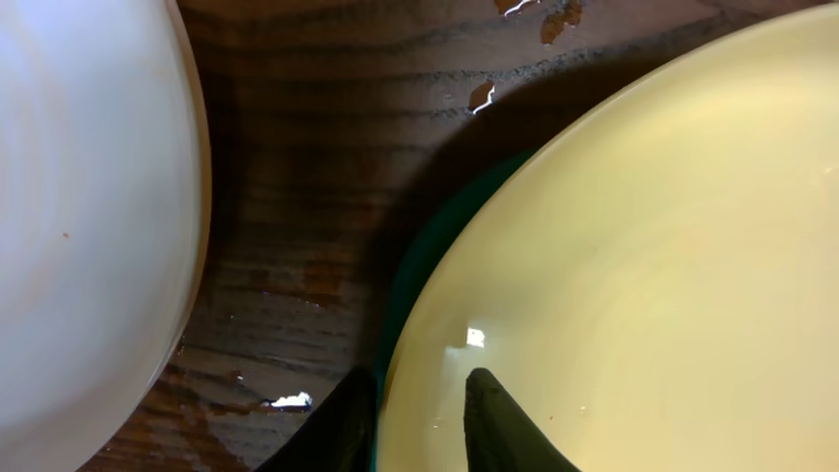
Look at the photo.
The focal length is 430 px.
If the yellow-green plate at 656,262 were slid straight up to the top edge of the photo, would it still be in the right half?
yes

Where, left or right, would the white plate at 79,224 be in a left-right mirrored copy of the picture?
right

